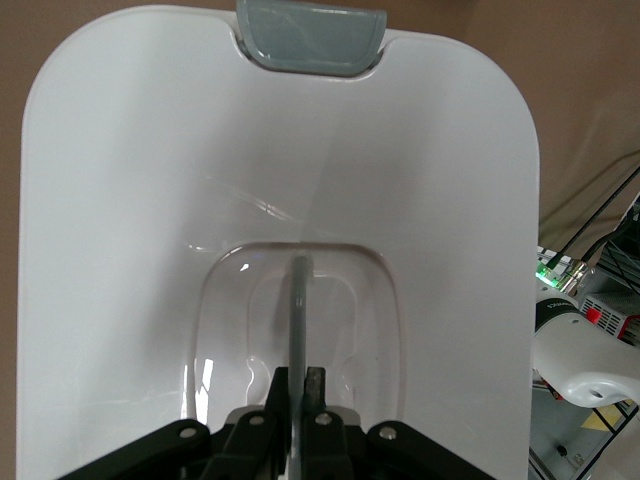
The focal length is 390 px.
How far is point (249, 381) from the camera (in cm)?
19.6
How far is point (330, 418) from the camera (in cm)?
11.8
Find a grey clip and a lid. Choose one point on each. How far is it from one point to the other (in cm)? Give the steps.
Grey clip: pixel (308, 40), depth ≈ 16.8 cm
Lid: pixel (129, 200), depth ≈ 17.8 cm
Offset across the image ≈ 10.8 cm
Depth offset = 17.8 - 16.8 = 1.0 cm
Distance = √(offset across the image² + depth offset²) = √(10.8² + 1.0²) = 10.8 cm
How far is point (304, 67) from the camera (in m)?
0.172
